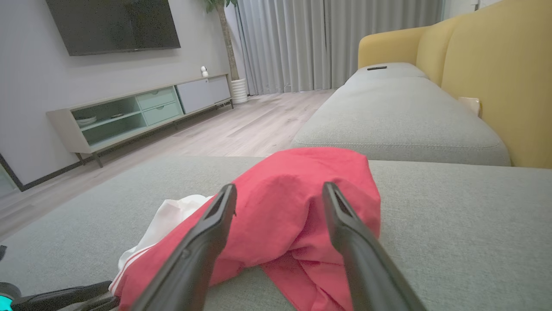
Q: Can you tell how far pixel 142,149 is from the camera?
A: about 204.8 centimetres
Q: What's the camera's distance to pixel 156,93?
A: about 211.5 centimetres
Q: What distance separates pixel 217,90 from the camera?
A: about 289.5 centimetres
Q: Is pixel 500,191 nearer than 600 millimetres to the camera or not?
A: yes
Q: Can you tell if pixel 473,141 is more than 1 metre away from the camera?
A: no
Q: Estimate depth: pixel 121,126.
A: about 195.8 centimetres
